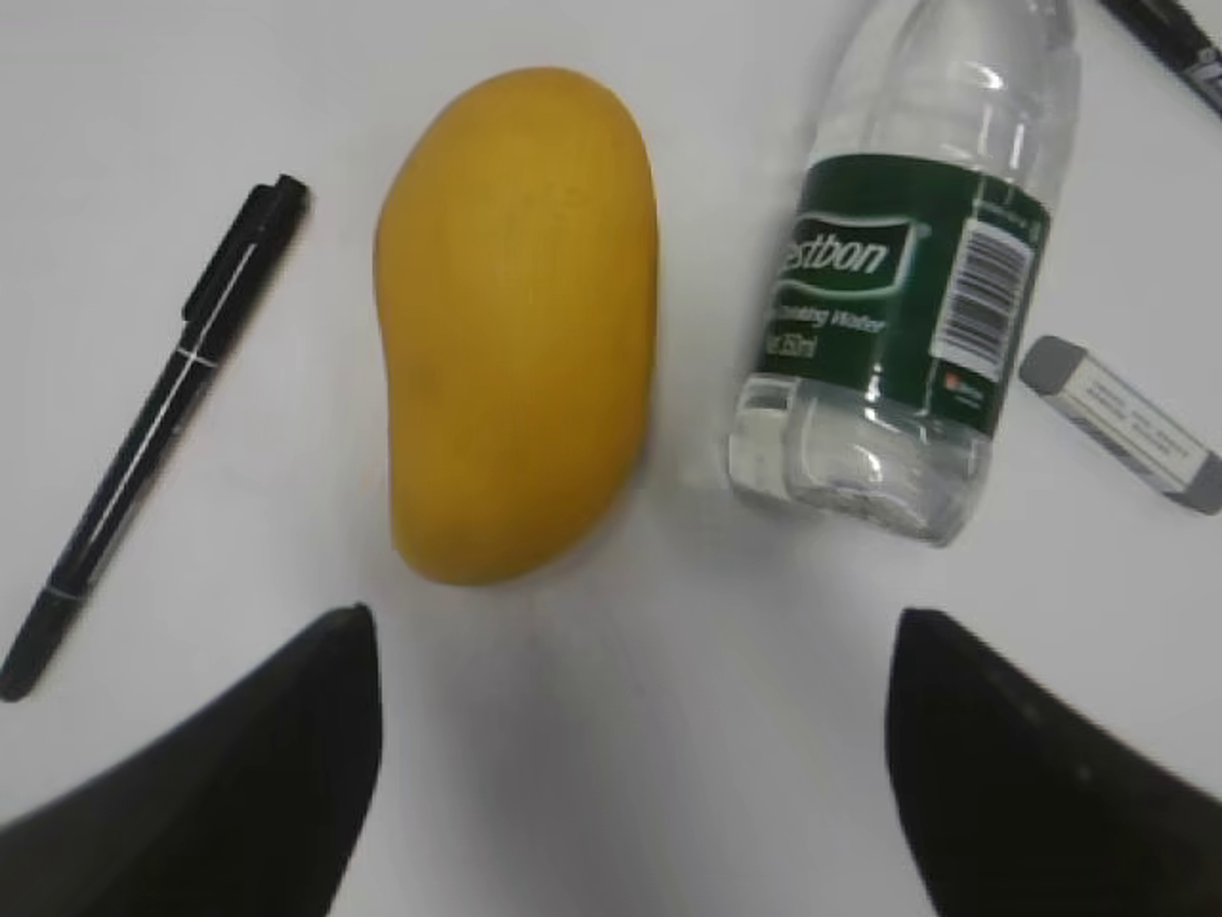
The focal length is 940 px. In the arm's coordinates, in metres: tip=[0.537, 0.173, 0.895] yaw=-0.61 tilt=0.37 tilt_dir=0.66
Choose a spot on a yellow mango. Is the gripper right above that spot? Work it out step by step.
Yellow mango: at (516, 258)
Spot straight below the gripper: (568, 551)
Error right in the picture ~ -0.015 m
Error up in the picture ~ 0.068 m
Picture right, in the arm's axes = (cos(yaw), sin(yaw)) = (cos(-0.61), sin(-0.61)) = (0.820, -0.573)
Picture up, in the arm's axes = (-sin(yaw), cos(yaw)) = (0.573, 0.820)
Move = error right * picture right + error up * picture up = -0.015 * (0.820, -0.573) + 0.068 * (0.573, 0.820) = (0.027, 0.064) m
Goal = tip + move = (0.537, 0.173) + (0.027, 0.064) = (0.564, 0.237) m
Distance to move = sqrt(0.027**2 + 0.064**2) = 0.069 m
Lined up (within 0.02 m)? 0.069 >= 0.02, so no
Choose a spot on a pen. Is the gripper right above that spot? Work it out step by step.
Pen: at (218, 306)
Spot straight below the gripper: (568, 551)
Error right in the picture ~ -0.085 m
Error up in the picture ~ 0.061 m
Picture right, in the arm's axes = (cos(yaw), sin(yaw)) = (cos(-0.61), sin(-0.61)) = (0.820, -0.573)
Picture up, in the arm's axes = (-sin(yaw), cos(yaw)) = (0.573, 0.820)
Move = error right * picture right + error up * picture up = -0.085 * (0.820, -0.573) + 0.061 * (0.573, 0.820) = (-0.035, 0.099) m
Goal = tip + move = (0.537, 0.173) + (-0.035, 0.099) = (0.502, 0.272) m
Distance to move = sqrt((-0.035)**2 + 0.099**2) = 0.105 m
Lined up (within 0.02 m)? 0.105 >= 0.02, so no
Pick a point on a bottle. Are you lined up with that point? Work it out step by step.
Bottle: at (867, 411)
Spot straight below the gripper: (568, 551)
Error right in the picture ~ 0.061 m
Error up in the picture ~ 0.038 m
Picture right, in the arm's axes = (cos(yaw), sin(yaw)) = (cos(-0.61), sin(-0.61)) = (0.820, -0.573)
Picture up, in the arm's axes = (-sin(yaw), cos(yaw)) = (0.573, 0.820)
Move = error right * picture right + error up * picture up = 0.061 * (0.820, -0.573) + 0.038 * (0.573, 0.820) = (0.072, -0.004) m
Goal = tip + move = (0.537, 0.173) + (0.072, -0.004) = (0.609, 0.169) m
Distance to move = sqrt(0.072**2 + (-0.004)**2) = 0.072 m
Lined up (within 0.02 m)? 0.072 >= 0.02, so no
